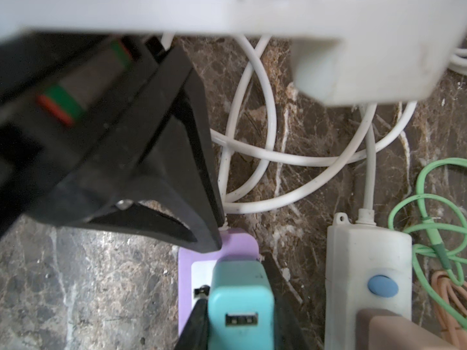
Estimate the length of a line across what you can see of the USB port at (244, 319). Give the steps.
Real size ~ 1.2 cm
Opposite edges: (225, 320), (257, 319)
Apparent size = sqrt((257 - 225)**2 + (320 - 319)**2) = 32 px
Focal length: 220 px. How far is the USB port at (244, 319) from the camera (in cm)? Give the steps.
Depth = focal length * real size / apparent size = 220 * 1.2 / 32 = 8.2 cm
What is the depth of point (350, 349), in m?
0.140
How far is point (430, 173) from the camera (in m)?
0.198
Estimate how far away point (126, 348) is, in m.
0.145
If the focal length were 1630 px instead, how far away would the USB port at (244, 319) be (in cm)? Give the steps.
Depth = focal length * real size / apparent size = 1630 * 1.2 / 32 = 61.1 cm
